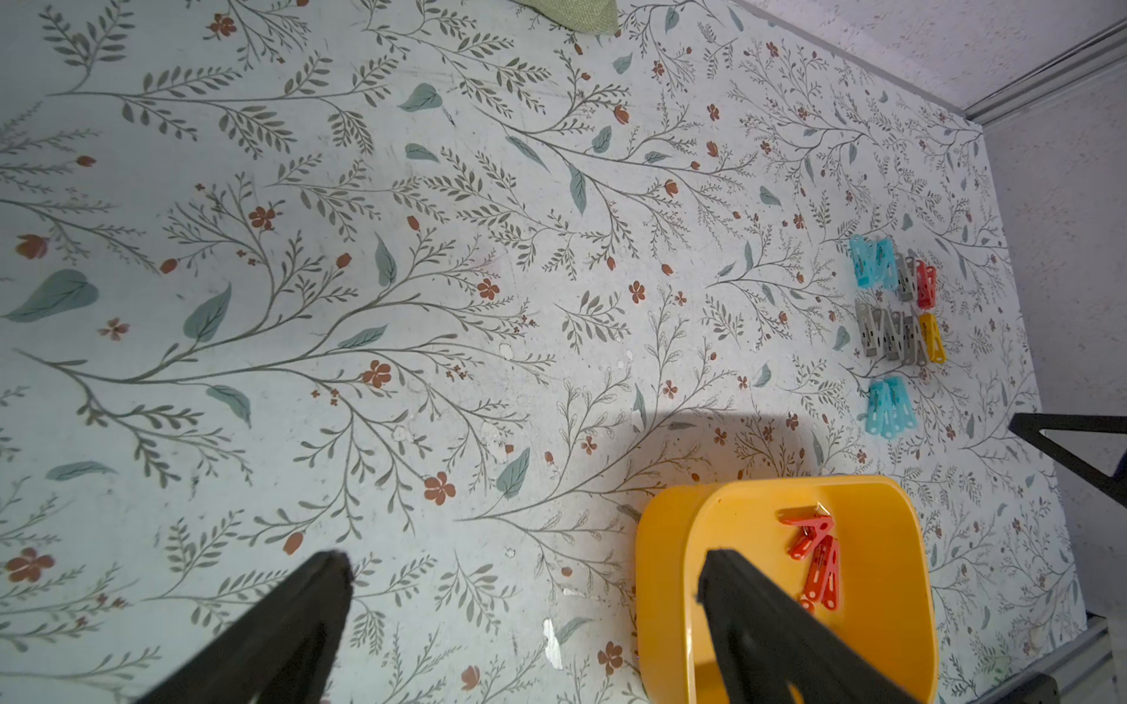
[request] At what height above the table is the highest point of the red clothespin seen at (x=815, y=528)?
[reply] 17 millimeters
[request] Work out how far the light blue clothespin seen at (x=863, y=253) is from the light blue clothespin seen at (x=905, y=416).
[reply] 181 millimeters
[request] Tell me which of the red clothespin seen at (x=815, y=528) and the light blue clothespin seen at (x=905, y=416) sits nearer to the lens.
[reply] the red clothespin
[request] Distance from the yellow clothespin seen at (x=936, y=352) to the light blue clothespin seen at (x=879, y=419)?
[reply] 166 millimeters
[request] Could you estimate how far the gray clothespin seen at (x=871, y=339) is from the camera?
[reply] 442 millimeters
